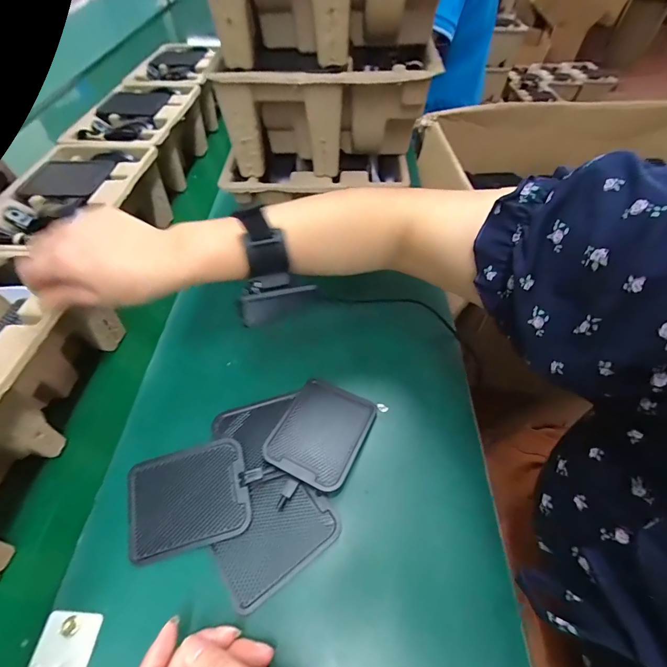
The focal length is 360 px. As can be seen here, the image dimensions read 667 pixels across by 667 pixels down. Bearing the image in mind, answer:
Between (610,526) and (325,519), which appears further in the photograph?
(325,519)

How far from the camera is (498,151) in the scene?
76.0 centimetres

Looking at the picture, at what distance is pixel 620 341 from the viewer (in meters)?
0.178

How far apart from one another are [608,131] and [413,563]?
0.867 m

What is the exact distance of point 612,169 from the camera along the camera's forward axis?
18.9 centimetres

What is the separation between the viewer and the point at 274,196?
1.440ft

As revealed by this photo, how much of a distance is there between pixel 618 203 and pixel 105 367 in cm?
49.1

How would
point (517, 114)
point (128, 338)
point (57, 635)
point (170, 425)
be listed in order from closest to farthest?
point (57, 635) → point (170, 425) → point (128, 338) → point (517, 114)

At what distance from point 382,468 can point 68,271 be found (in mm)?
375

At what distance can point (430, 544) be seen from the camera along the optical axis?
0.407m

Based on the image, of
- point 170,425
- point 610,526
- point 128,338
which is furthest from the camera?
point 128,338

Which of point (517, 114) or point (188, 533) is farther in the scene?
point (517, 114)

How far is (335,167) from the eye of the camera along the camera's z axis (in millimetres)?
424

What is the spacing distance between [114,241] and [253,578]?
281 millimetres

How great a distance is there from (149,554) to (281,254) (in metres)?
0.264

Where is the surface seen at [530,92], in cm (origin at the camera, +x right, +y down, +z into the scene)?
(82.1, -100.5, 149.9)

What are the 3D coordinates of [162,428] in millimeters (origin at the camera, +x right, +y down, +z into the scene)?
(-186, 103, 390)

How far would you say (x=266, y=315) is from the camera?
0.327 meters

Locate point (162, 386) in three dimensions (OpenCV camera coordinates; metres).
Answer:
(-0.188, 0.058, 0.394)

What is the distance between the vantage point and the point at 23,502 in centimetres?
34.4

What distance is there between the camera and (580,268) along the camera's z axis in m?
0.193

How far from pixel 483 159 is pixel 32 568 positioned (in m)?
0.955

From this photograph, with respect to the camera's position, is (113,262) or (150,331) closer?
(113,262)
